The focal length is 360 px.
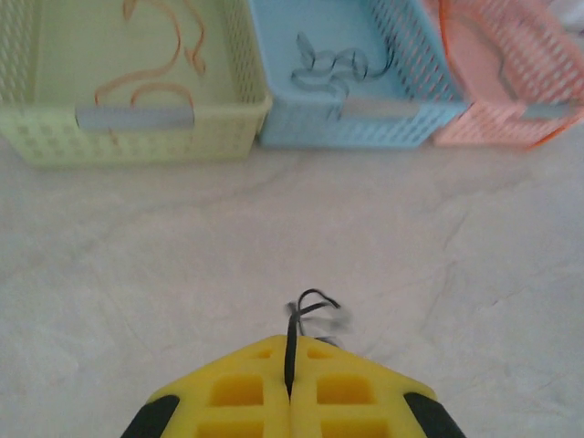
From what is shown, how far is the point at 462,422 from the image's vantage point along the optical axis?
0.974 ft

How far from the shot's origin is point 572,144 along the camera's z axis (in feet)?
1.667

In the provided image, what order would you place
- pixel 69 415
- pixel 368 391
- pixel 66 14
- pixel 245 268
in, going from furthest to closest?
1. pixel 66 14
2. pixel 245 268
3. pixel 69 415
4. pixel 368 391

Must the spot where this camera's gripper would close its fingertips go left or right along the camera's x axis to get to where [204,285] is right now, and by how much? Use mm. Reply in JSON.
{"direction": "left", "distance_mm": 69}

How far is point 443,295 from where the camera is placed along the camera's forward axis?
347 millimetres

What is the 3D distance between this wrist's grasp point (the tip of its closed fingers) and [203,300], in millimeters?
211

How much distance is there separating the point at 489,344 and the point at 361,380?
33.0 centimetres

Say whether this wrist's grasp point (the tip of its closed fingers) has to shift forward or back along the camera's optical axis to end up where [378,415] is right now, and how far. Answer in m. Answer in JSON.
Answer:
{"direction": "back", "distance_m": 0.035}

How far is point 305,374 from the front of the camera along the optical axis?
7.0 cm

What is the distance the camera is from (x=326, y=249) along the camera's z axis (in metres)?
0.338

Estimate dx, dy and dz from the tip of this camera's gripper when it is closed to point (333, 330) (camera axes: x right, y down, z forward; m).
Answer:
(0.039, 0.059, 0.212)

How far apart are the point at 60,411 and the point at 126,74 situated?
0.308 metres

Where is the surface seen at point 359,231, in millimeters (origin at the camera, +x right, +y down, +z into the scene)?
(73, 11, 356)

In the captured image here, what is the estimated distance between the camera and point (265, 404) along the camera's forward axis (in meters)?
0.061

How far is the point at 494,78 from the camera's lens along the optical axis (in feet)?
1.718

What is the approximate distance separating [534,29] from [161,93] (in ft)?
1.685

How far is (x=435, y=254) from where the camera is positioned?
36.6 cm

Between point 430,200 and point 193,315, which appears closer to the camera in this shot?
point 193,315

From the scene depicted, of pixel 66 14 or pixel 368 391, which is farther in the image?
pixel 66 14

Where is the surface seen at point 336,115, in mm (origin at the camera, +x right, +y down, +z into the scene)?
(45, -96, 327)

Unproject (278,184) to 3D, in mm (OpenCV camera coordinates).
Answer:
(-8, -35, 357)

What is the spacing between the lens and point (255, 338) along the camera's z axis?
11.32 inches

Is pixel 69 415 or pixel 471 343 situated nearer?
pixel 69 415

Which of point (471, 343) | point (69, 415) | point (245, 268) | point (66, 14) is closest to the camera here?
point (69, 415)

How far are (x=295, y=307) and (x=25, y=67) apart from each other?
0.320 metres

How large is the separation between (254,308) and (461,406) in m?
0.196

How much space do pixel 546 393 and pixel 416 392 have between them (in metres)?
0.364
